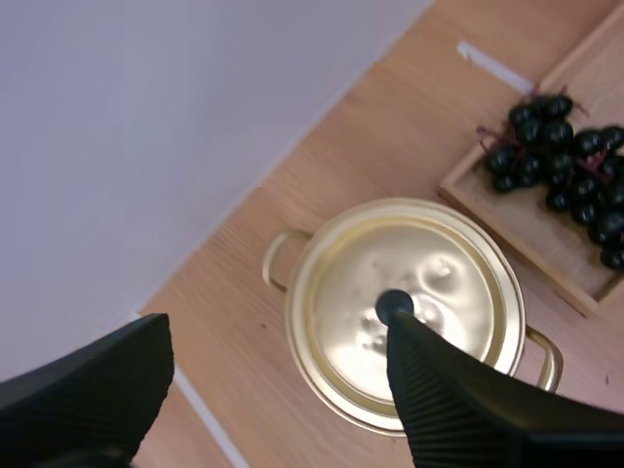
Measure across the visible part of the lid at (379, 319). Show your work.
Physical size ~ 17.3 cm
Edge pixels: (297, 365), (500, 253)
Size in pixels = sqrt((500 - 297)**2 + (365 - 253)**2) = 232 px
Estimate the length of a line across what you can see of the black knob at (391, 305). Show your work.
Physical size ~ 2.5 cm
Edge pixels: (377, 312), (411, 297)
Size in pixels = sqrt((411 - 377)**2 + (312 - 297)**2) = 37 px
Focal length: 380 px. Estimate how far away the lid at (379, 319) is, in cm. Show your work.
Depth = focal length * physical size / size in pixels = 380 * 17.3 / 232 = 28.3 cm
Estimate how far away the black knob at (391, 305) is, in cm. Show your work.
Depth = focal length * physical size / size in pixels = 380 * 2.5 / 37 = 25.7 cm
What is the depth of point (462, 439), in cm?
6.6
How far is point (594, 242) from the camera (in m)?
0.301
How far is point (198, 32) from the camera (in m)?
0.237
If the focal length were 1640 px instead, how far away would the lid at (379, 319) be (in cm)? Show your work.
Depth = focal length * physical size / size in pixels = 1640 * 17.3 / 232 = 122.3 cm
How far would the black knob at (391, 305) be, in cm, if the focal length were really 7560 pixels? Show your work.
Depth = focal length * physical size / size in pixels = 7560 * 2.5 / 37 = 510.8 cm
